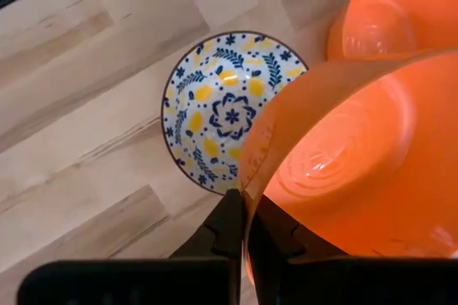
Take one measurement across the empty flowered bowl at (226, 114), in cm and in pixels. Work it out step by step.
Actual span ≈ 11.5 cm
Edge pixels: (179, 168), (262, 34)
Apparent span = √((262 − 179)² + (168 − 34)²) = 158 px
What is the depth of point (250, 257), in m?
0.089
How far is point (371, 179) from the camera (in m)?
0.149
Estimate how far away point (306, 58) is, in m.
0.265
